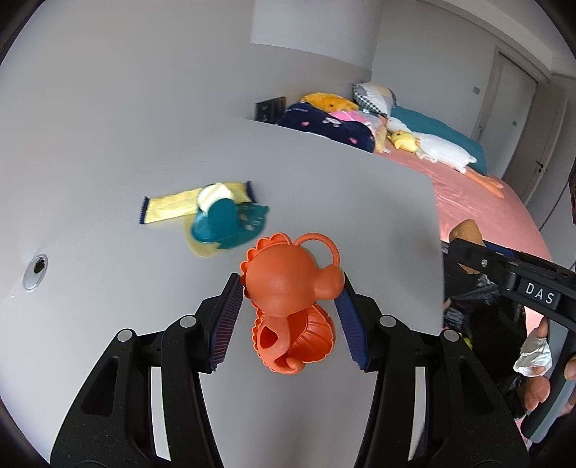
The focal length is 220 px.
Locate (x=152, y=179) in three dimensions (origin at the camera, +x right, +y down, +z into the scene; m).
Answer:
(-0.221, -0.081, 0.304)

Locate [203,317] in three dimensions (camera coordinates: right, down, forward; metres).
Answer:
(-0.034, 0.035, 0.079)

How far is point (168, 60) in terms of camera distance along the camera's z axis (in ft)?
0.84

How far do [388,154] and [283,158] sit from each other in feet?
3.46

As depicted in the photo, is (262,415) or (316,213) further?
(316,213)

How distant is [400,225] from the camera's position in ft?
0.93

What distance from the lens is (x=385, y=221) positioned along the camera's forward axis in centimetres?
28.6

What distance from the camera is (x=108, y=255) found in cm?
19.1

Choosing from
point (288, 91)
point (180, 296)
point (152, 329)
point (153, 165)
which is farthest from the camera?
point (288, 91)

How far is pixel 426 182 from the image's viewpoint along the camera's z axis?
39.6cm

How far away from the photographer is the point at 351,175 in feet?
1.20

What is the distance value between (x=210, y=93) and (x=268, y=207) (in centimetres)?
32.1

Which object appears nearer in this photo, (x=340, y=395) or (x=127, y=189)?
(x=340, y=395)

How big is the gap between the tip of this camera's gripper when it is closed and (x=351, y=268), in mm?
114

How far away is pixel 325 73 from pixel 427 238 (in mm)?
990

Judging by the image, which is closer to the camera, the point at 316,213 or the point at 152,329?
the point at 152,329

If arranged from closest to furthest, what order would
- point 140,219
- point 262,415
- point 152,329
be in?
1. point 262,415
2. point 152,329
3. point 140,219

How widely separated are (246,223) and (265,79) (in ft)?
1.66

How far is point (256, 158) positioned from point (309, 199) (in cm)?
14.1

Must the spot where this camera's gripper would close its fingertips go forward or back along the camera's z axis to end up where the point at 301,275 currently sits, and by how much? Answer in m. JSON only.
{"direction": "back", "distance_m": 0.035}

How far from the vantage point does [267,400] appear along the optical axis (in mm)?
126

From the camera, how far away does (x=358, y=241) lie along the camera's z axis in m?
0.25

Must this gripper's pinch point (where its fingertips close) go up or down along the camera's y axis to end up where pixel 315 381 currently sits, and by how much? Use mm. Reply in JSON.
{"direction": "down", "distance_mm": 81}

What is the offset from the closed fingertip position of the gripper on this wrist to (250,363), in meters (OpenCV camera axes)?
(-0.030, 0.068, 0.016)

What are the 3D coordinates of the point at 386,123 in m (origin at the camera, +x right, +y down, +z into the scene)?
(0.754, -0.829, 1.478)

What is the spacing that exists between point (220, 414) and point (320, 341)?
0.10 meters

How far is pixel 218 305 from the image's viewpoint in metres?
0.09
